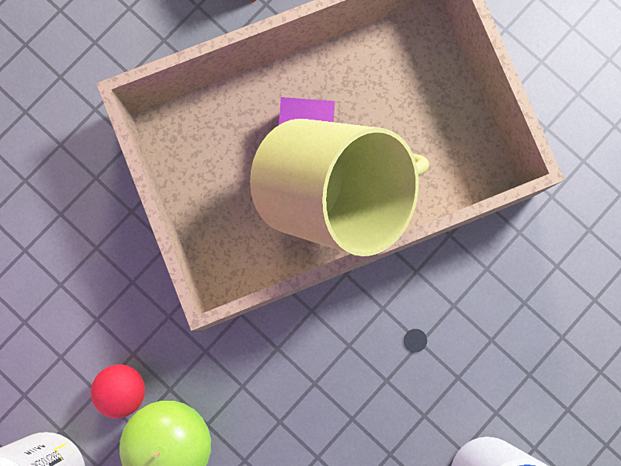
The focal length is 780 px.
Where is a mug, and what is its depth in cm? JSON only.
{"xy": [354, 189], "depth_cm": 60.9}
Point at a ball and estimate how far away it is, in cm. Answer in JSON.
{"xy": [117, 391], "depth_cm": 59.5}
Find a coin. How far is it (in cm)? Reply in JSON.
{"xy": [415, 340], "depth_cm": 64.2}
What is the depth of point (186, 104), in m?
0.66
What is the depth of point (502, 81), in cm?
60.5
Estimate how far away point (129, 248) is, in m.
0.65
